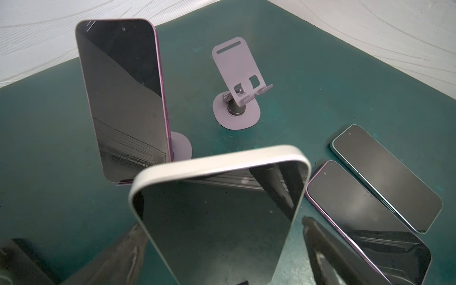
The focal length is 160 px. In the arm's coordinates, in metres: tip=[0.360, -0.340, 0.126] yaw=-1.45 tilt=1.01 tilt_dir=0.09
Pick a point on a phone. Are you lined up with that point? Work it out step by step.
Phone: pixel (212, 209)
Spot straight below the gripper: (223, 229)
Gap right in the picture ≈ -0.006 m
Gap up in the picture ≈ 0.005 m
Picture right, in the arm's axes = (cos(yaw), sin(yaw)) = (cos(-1.45), sin(-1.45)) = (0.121, -0.993)
Picture up, in the arm's axes = (-sin(yaw), cos(yaw)) = (0.993, 0.121)
Move = gap right · picture right + gap up · picture up = -0.006 · (0.121, -0.993) + 0.005 · (0.993, 0.121) = (0.004, 0.007) m
New position = tip + move = (0.360, -0.340) + (0.004, 0.007) = (0.364, -0.333) m
Distance to move = √(0.004² + 0.007²) = 0.008 m
Lined up (within 0.02 m)? 0.008 < 0.02, so yes
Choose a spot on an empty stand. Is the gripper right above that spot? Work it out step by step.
Empty stand: pixel (237, 81)
Spot straight below the gripper: (223, 229)
Gap right in the picture ≈ 0.022 m
Gap up in the picture ≈ 0.169 m
Picture right, in the arm's axes = (cos(yaw), sin(yaw)) = (cos(-1.45), sin(-1.45)) = (0.121, -0.993)
Picture up, in the arm's axes = (-sin(yaw), cos(yaw)) = (0.993, 0.121)
Move = gap right · picture right + gap up · picture up = 0.022 · (0.121, -0.993) + 0.169 · (0.993, 0.121) = (0.170, -0.001) m
New position = tip + move = (0.360, -0.340) + (0.170, -0.001) = (0.530, -0.341) m
Distance to move = √(0.170² + (-0.001)²) = 0.170 m
Lined up (within 0.02 m)? 0.170 ≥ 0.02, so no
